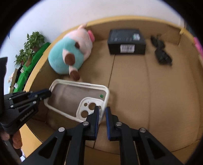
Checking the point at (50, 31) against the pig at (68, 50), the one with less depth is the pig at (68, 50).
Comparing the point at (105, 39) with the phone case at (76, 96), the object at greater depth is the point at (105, 39).
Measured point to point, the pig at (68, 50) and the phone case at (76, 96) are 10cm apart.
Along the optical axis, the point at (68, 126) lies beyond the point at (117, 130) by 8cm.
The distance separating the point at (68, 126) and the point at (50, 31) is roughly 114cm.
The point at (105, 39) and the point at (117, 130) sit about 30cm from each other.
